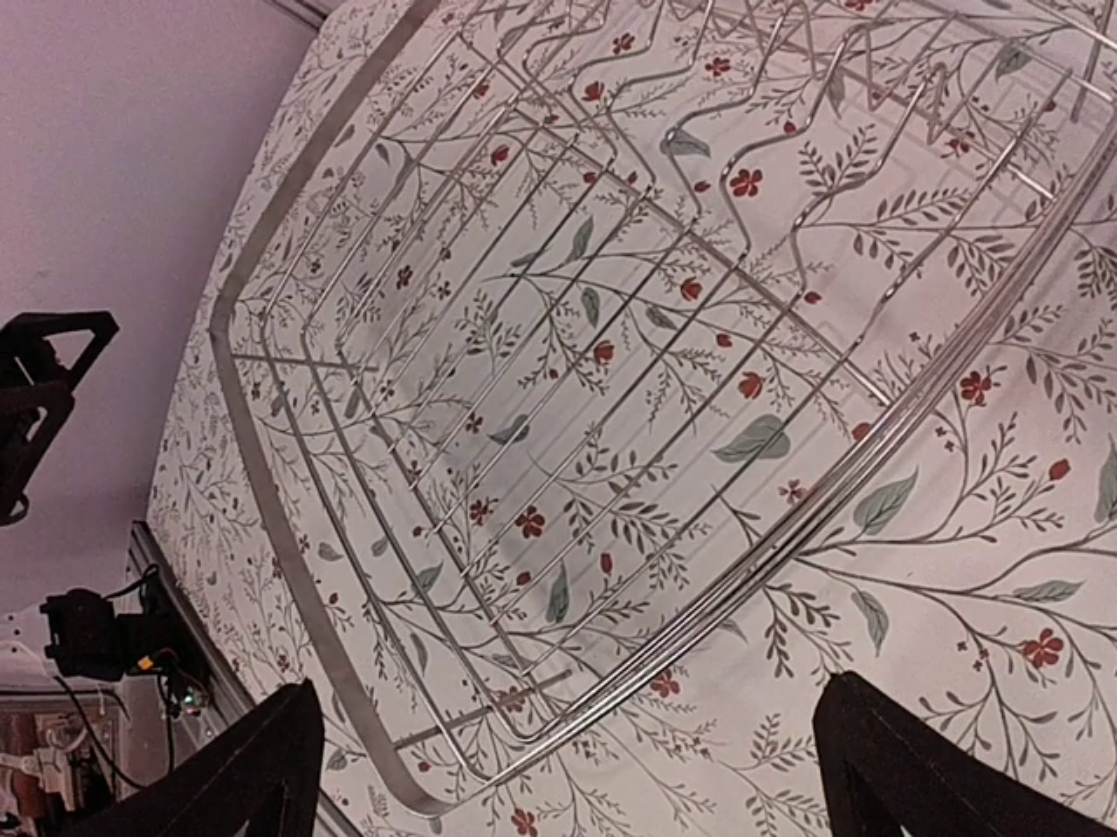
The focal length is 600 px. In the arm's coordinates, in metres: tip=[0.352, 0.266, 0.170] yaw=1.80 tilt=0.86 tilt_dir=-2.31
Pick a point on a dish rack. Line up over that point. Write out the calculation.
Dish rack: pixel (634, 257)
Going straight down, the gripper lands at: (782, 613)
Error right in the image ≈ -0.057 m
Error up in the image ≈ 0.174 m
Image right, in the arm's axes = (cos(yaw), sin(yaw)) = (cos(1.80), sin(1.80)) = (-0.227, 0.974)
Image up, in the arm's axes = (-sin(yaw), cos(yaw)) = (-0.974, -0.227)
Move = error right × image right + error up × image up = -0.057 × (-0.227, 0.974) + 0.174 × (-0.974, -0.227) = (-0.157, -0.095) m
Target = tip + move = (0.352, 0.266) + (-0.157, -0.095) = (0.195, 0.171) m
Length of the move = √((-0.157)² + (-0.095)²) = 0.184 m
Lined up before moving (within 0.02 m)? 0.184 ≥ 0.02, so no
